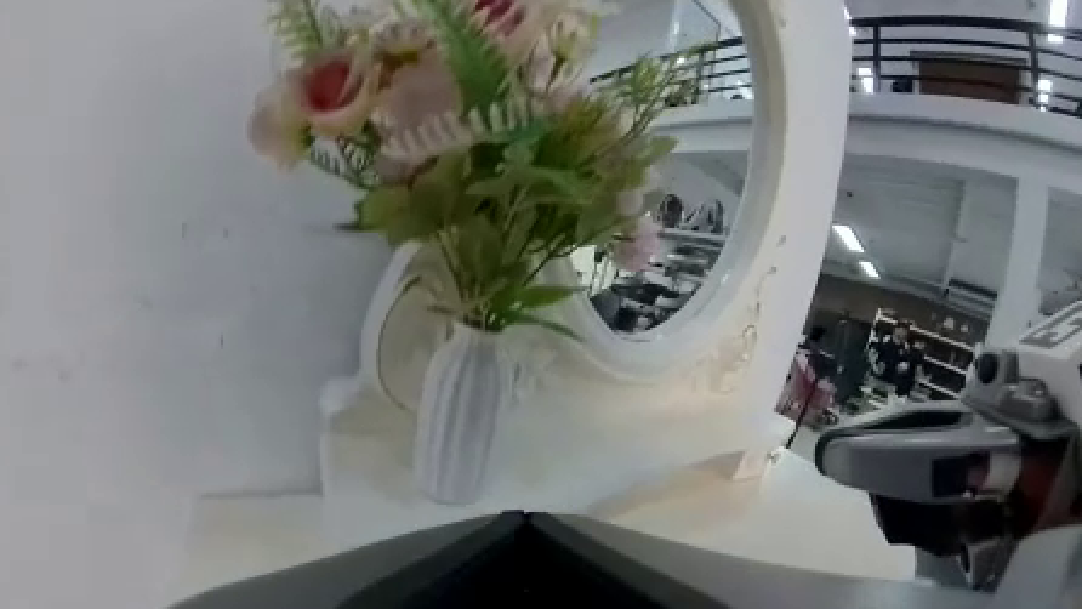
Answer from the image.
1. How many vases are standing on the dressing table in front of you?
There is one vase on it.
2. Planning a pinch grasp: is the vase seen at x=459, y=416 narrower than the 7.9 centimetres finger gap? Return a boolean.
True
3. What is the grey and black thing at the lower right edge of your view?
It looks like part of a robot arm with a gripper.
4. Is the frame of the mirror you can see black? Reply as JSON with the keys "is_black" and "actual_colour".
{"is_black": false, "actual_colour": "white"}
